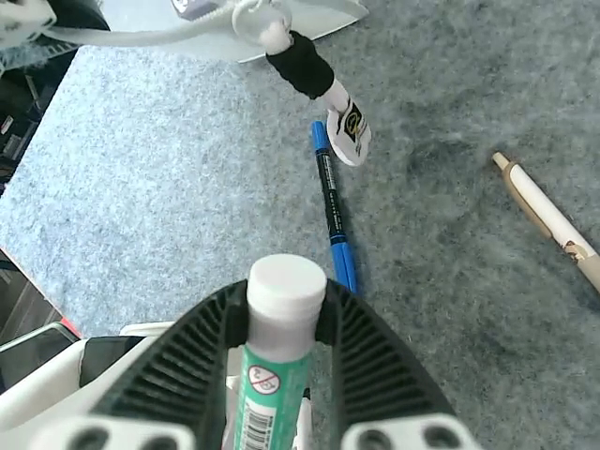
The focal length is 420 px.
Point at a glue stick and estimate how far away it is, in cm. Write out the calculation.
Location: (286, 283)
Opposite edges: (244, 350), (309, 356)
Span in pixels = √((309 - 244)² + (356 - 350)²) = 65 px
Actual span ≈ 1.9 cm
Depth = focal length · actual span / span in pixels = 420 · 1.9 / 65 = 12.3 cm
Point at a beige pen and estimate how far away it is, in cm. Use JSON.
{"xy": [540, 210], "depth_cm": 22.7}
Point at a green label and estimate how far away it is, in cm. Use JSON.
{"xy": [272, 386], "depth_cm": 12.6}
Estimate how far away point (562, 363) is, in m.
0.21
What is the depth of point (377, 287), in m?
0.27
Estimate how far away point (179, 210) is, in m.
0.37
